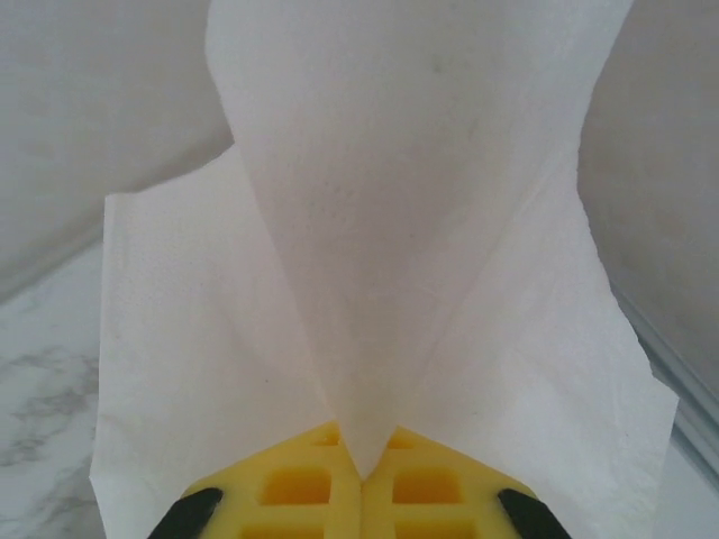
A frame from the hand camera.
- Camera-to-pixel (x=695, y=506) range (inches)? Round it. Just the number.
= 13
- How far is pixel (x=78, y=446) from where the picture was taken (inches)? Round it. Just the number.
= 17
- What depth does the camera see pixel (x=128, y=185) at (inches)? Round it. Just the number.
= 20
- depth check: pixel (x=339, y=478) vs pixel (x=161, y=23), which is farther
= pixel (x=161, y=23)
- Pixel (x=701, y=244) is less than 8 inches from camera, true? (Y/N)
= N
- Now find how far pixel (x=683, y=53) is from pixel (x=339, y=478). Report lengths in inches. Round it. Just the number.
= 11
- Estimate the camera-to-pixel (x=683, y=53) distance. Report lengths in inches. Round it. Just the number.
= 9
